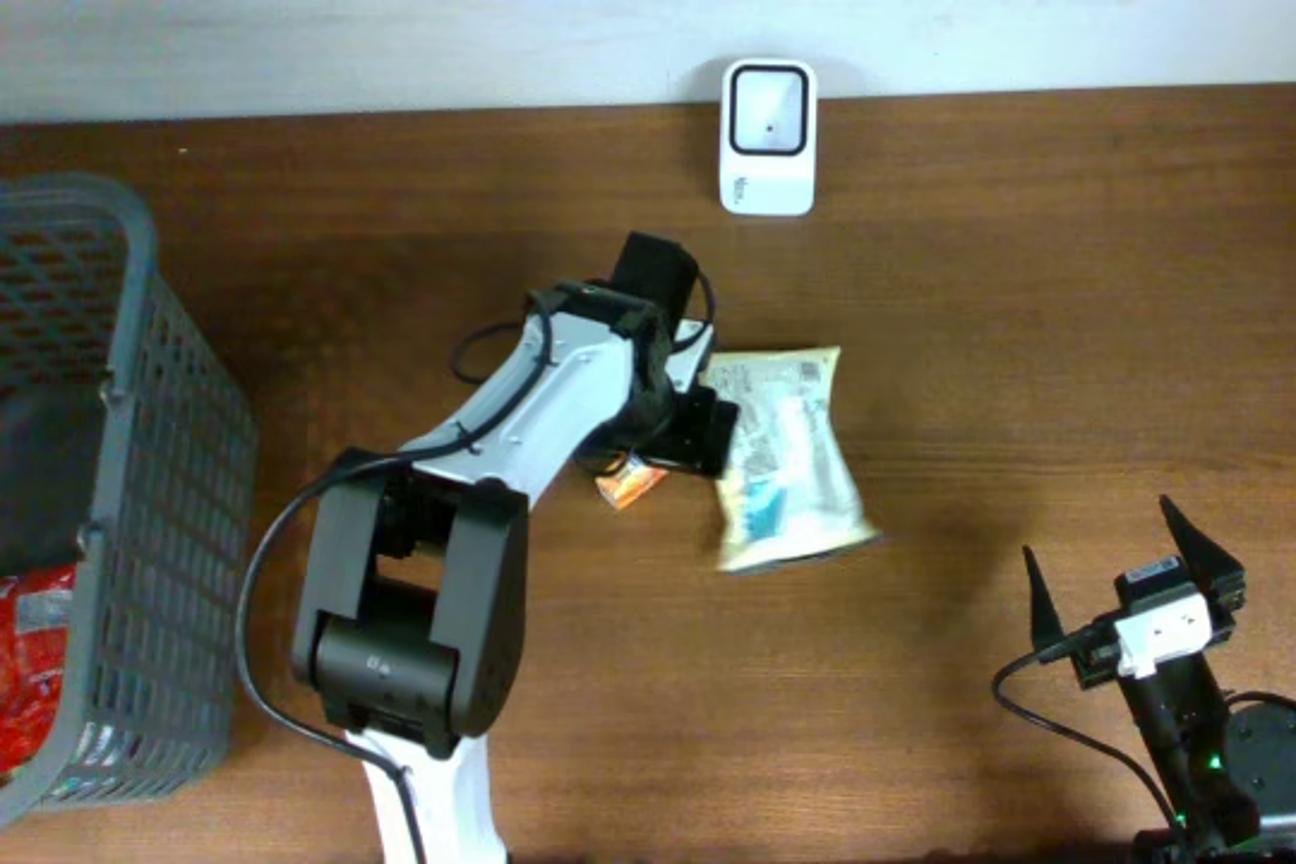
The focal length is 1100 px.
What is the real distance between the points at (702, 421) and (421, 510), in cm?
34.1
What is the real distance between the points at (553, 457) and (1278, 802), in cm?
43.0
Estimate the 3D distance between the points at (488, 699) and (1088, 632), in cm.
38.6
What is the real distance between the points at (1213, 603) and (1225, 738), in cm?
15.2
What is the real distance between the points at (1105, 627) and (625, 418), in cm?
35.2
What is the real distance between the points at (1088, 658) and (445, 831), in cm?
40.0
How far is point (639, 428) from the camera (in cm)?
79.5
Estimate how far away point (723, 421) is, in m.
0.871
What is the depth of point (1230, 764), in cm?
59.5
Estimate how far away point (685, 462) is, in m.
0.834
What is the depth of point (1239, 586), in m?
0.710
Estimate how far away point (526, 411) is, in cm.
56.7
